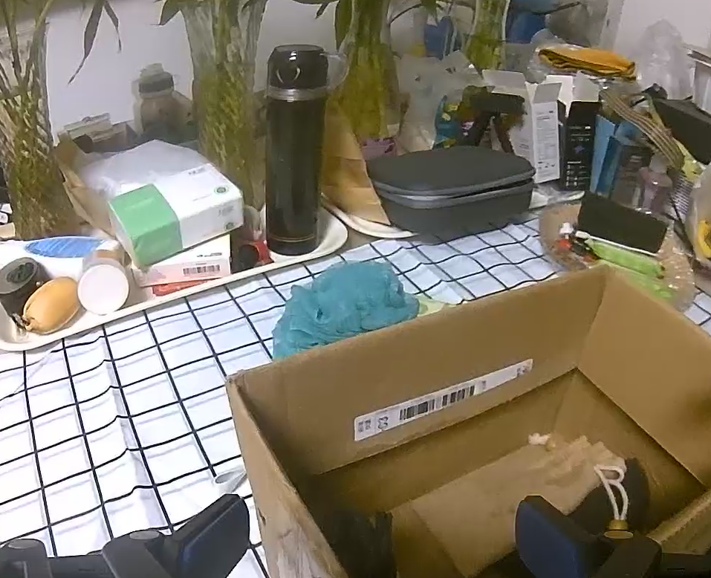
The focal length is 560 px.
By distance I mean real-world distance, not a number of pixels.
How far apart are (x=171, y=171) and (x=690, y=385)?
0.579 m

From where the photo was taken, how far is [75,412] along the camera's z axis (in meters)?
0.431

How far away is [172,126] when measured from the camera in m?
0.956

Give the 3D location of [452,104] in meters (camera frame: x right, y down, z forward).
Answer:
(0.146, -0.291, 0.819)

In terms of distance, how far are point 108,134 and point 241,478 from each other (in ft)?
2.697

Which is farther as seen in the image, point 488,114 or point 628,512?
point 488,114

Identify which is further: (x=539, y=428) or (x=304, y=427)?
(x=539, y=428)

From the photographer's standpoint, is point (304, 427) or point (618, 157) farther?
point (618, 157)

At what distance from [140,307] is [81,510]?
235 mm

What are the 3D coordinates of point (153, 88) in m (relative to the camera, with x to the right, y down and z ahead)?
(-0.375, -0.384, 0.939)

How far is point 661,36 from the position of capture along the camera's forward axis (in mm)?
907

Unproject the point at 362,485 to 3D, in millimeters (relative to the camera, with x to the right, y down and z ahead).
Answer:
(4, 121, 327)

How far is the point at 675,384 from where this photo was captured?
0.305 metres

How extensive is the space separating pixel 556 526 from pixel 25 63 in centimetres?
65.9

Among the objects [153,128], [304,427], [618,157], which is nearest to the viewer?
[304,427]

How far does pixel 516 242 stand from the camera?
70.2 cm

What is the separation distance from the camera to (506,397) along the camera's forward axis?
34.4 centimetres

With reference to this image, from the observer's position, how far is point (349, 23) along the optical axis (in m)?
0.741

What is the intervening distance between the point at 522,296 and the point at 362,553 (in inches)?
6.67

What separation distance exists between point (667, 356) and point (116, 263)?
49.3 cm

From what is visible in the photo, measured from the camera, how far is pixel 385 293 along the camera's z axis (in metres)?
0.440

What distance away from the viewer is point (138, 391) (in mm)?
456

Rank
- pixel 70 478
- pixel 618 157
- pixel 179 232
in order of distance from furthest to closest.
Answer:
pixel 618 157
pixel 179 232
pixel 70 478
